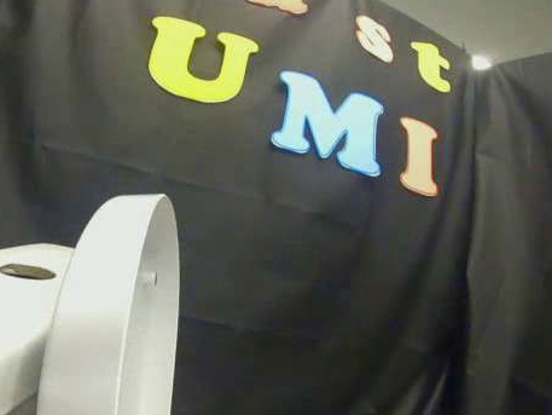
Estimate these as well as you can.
Prompt: farther from camera: point column 120, row 82 or point column 366, row 328?
Response: point column 366, row 328

Prompt: What distance is point column 240, row 388 from the camera at? No need to be exact.
Response: 97 centimetres

Prompt: What's the depth of point column 210, row 128 in this frame? No need to be exact.
Response: 105 centimetres

Prompt: Compare the depth of point column 397, row 34 and point column 262, row 372. Which is farther?
Response: point column 397, row 34

Prompt: What's the distance to point column 330, row 304 from the camera position? No need to be exact.
Response: 109 centimetres

Prompt: Straight-line distance, point column 120, row 82 to point column 330, row 304? No need to be exact.
Response: 90 centimetres

Prompt: Can you estimate how far point column 240, row 388 is from point column 366, row 328? No need to be exact.
Response: 43 centimetres

